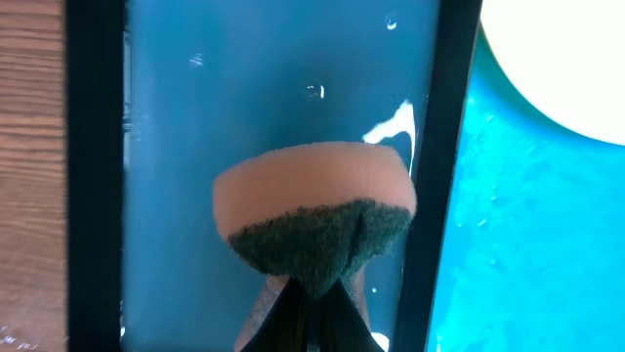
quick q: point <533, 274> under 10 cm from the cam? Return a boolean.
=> False
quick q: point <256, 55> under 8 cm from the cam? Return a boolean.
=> False
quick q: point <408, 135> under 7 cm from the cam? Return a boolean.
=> False
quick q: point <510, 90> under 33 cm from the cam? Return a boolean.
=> True
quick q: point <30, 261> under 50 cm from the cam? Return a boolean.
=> True
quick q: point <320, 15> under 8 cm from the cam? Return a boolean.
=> False
